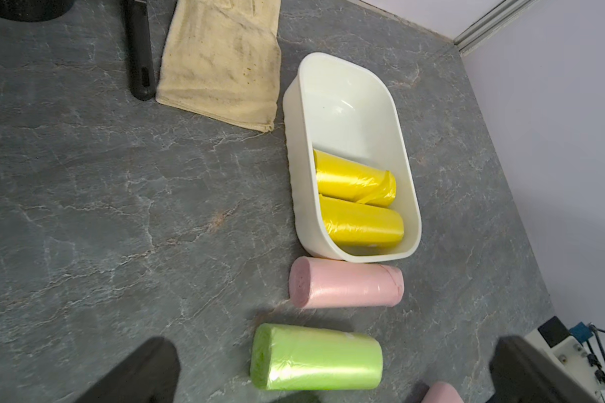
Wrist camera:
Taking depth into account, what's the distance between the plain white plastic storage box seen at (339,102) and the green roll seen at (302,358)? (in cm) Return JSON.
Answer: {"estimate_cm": 32.5}
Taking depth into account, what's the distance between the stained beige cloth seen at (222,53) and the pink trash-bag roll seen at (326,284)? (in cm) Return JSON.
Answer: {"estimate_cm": 27.8}
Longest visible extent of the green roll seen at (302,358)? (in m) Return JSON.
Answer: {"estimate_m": 0.132}
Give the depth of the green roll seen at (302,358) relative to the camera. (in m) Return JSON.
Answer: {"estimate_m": 0.300}
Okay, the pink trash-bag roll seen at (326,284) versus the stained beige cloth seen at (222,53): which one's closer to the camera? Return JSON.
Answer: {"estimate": "pink trash-bag roll"}
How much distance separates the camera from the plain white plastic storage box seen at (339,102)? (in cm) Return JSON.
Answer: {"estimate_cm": 50.4}
